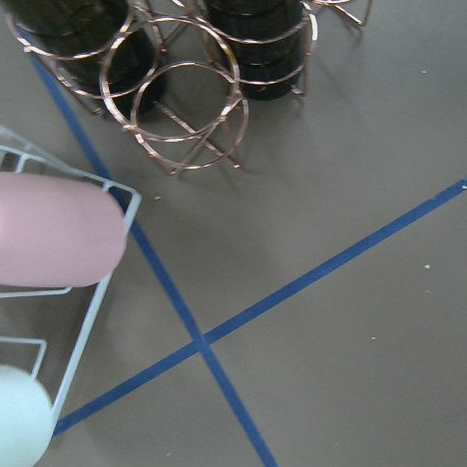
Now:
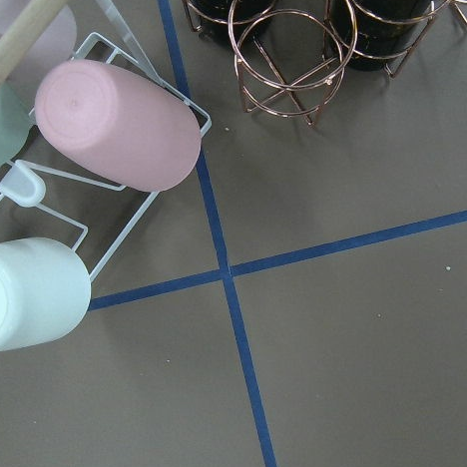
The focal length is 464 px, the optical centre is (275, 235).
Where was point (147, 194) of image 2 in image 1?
[93, 287]
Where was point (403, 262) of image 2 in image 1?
[376, 274]
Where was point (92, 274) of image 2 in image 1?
[62, 388]
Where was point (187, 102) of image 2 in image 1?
[107, 184]
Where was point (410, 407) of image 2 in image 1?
[433, 421]
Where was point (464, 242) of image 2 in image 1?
[430, 234]
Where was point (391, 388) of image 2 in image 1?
[407, 407]
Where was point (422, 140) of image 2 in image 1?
[355, 147]
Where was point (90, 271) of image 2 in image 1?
[57, 386]
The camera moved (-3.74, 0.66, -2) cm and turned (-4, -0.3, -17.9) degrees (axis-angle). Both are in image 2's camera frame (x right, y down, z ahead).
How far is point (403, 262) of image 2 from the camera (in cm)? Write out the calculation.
Same point in image 1: (376, 274)
Lens distortion: small
Without the rotation = (376, 274) rotated by (4, 0.3, 17.9) degrees = (366, 271)
Parallax in x = 366 - 403 = -37 px
Pixels from centre = 366 - 275 = 91 px
Depth = (focal length × move right - pixels from centre × move ahead) / parallax = (464 × (-3.74) - 91 × (-2)) / (-37) = (-1735.36 - (-182)) / (-37) = -1553.36 / (-37) = 42.0 cm
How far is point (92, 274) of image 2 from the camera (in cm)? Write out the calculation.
Same point in image 1: (62, 388)
Lens distortion: small
Without the rotation = (62, 388) rotated by (4, 0.3, 17.9) degrees = (37, 282)
Parallax in x = 37 - 92 = -55 px
Pixels from centre = 37 - 275 = -238 px
Depth = (focal length × move right - pixels from centre × move ahead) / parallax = (464 × (-3.74) - (-238) × (-2)) / (-55) = (-1735.36 - 476) / (-55) = -2211.36 / (-55) = 40.2 cm
